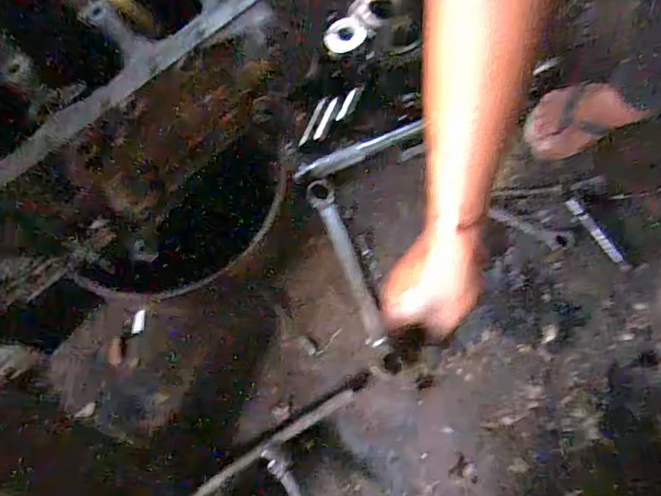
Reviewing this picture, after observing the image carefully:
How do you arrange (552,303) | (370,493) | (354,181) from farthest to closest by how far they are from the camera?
(354,181) > (552,303) > (370,493)

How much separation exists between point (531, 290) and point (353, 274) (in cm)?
25.3

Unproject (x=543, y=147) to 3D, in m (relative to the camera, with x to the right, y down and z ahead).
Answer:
(0.322, -0.153, 0.746)

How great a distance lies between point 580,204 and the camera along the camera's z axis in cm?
71.4

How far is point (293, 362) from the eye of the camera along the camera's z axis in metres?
0.674

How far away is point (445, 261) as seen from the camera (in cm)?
36.4

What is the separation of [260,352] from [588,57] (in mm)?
649

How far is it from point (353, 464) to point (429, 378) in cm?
14.8

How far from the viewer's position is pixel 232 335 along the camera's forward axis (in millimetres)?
676

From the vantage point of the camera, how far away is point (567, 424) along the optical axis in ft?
2.053

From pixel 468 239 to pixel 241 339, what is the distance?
413 millimetres

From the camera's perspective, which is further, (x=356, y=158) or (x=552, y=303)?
(x=356, y=158)

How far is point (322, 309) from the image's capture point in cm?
70.0

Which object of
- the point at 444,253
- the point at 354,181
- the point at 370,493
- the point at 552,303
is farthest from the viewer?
the point at 354,181

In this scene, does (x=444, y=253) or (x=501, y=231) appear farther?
(x=501, y=231)

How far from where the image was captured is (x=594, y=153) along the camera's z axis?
726mm

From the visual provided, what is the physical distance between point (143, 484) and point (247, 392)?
16.1 cm

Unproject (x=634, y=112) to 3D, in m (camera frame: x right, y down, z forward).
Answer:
(0.440, -0.195, 0.710)

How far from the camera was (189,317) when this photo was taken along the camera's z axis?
2.171 feet

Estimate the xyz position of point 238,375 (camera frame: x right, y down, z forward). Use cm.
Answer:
(-12.4, 17.1, 66.3)

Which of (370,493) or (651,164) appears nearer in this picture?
(370,493)

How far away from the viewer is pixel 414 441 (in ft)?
2.087

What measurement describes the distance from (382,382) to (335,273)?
0.167m
